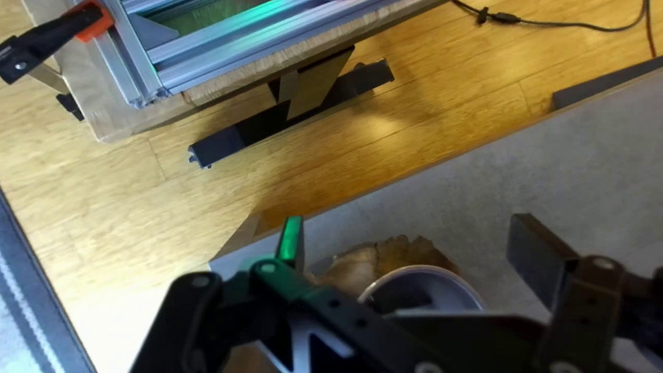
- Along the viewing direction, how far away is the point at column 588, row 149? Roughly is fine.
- 52 cm
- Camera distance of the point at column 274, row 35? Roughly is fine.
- 41 cm
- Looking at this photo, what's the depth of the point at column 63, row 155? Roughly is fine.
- 111 cm
